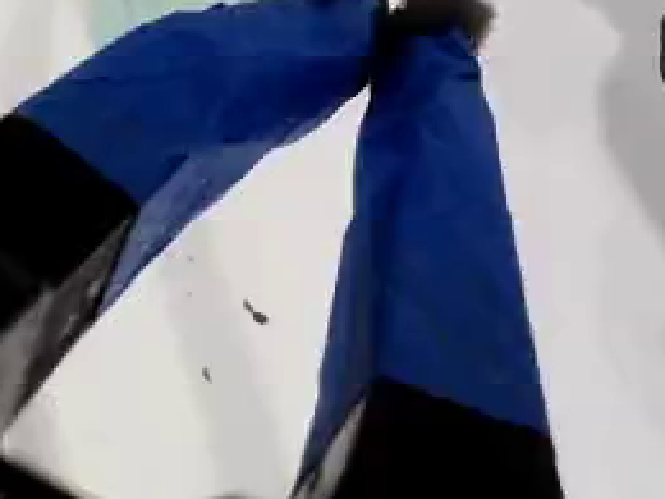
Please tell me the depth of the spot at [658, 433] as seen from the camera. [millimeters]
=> 218mm
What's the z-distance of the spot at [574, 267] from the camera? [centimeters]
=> 22.9cm
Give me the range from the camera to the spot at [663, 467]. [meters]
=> 0.218m
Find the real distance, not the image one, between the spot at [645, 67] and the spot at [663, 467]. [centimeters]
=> 6.9cm
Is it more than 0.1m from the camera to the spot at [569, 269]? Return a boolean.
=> true
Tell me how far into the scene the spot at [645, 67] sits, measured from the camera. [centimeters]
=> 20.5cm
